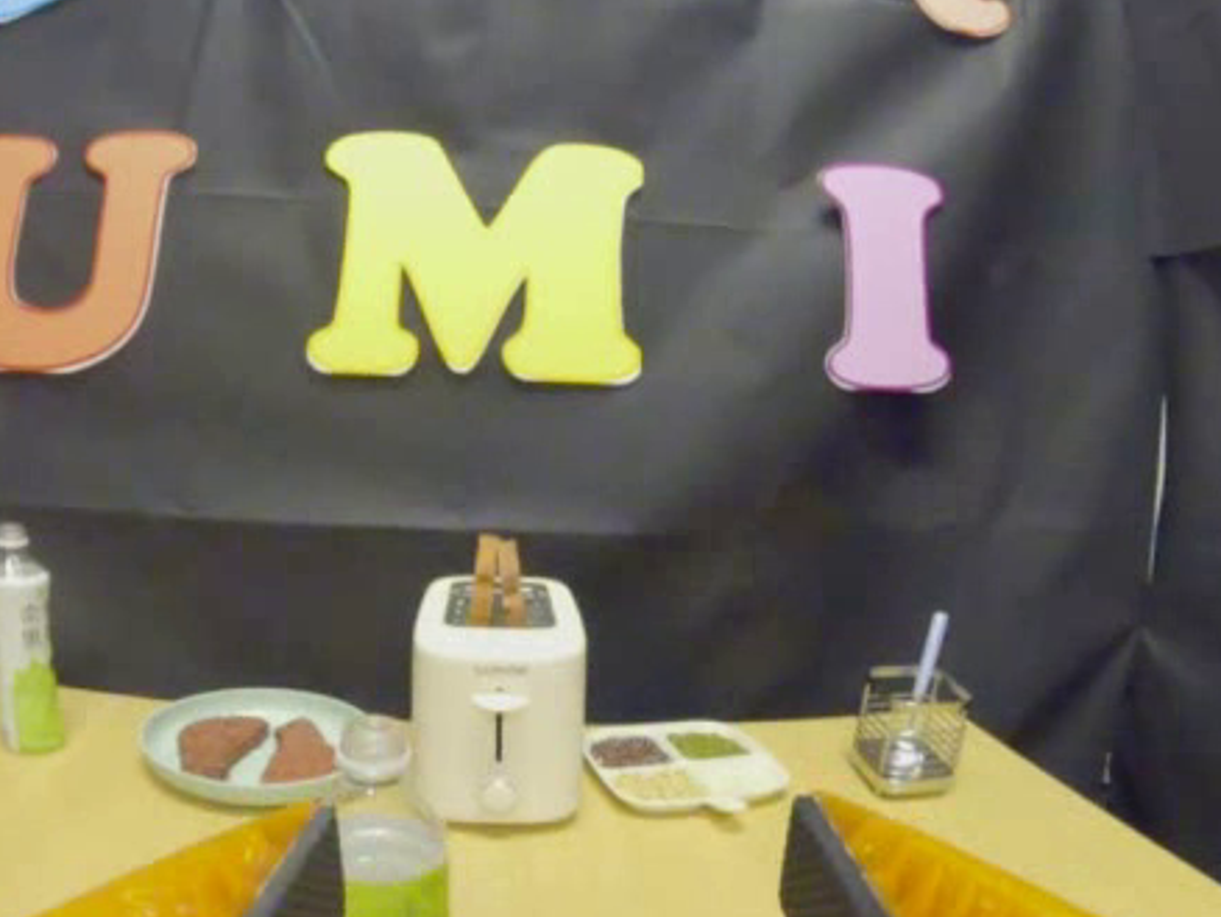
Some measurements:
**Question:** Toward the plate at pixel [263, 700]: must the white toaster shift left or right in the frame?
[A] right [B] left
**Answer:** B

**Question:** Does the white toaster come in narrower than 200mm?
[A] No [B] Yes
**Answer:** B

